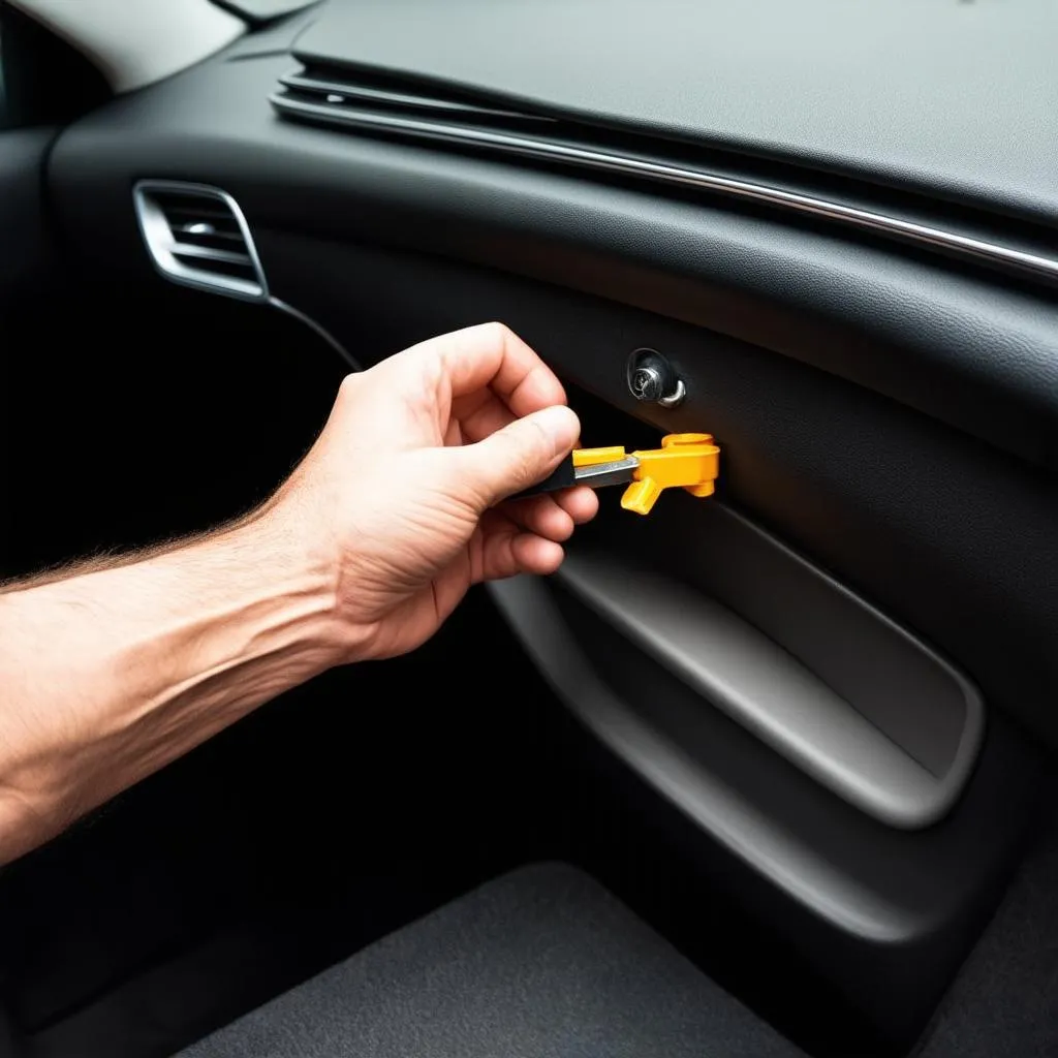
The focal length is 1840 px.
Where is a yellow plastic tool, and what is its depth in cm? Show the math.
Position in the image: (660, 468)
Opposite edges: (574, 470), (718, 465)
Span in pixels = √((718 - 574)² + (470 - 465)²) = 144 px
True span ≈ 5.0 cm
Depth = focal length · true span / span in pixels = 1840 · 5.0 / 144 = 63.9 cm
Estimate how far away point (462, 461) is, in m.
0.629
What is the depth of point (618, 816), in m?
0.785
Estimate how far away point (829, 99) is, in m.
0.592
